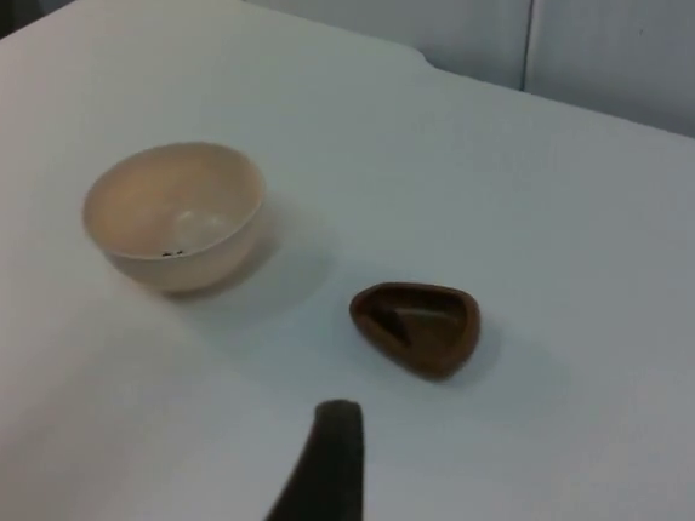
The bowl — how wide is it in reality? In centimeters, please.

14.1 cm

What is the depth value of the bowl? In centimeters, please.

65.0 cm

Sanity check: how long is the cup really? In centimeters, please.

9.4 cm

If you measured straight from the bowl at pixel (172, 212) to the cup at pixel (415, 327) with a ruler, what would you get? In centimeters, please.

24.5 cm

